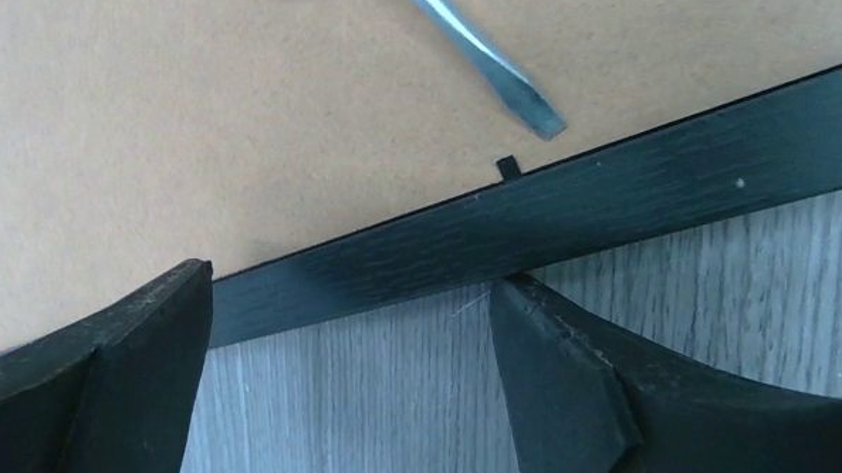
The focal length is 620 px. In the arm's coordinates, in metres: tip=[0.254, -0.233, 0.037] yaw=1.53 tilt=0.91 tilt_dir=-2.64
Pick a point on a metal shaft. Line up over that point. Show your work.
Metal shaft: at (514, 88)
Going straight down, the gripper lands at: (353, 275)
Error right in the image ≈ 0.039 m
Error up in the image ≈ 0.044 m
Image right, in the arm's axes = (cos(yaw), sin(yaw)) = (cos(1.53), sin(1.53)) = (0.041, 0.999)
Image up, in the arm's axes = (-sin(yaw), cos(yaw)) = (-0.999, 0.041)
Move = error right × image right + error up × image up = 0.039 × (0.041, 0.999) + 0.044 × (-0.999, 0.041) = (-0.042, 0.041) m
Target = tip + move = (0.254, -0.233) + (-0.042, 0.041) = (0.212, -0.192) m
Distance to move = √((-0.042)² + 0.041²) = 0.059 m
Lined up before moving (within 0.02 m)? 0.059 ≥ 0.02, so no
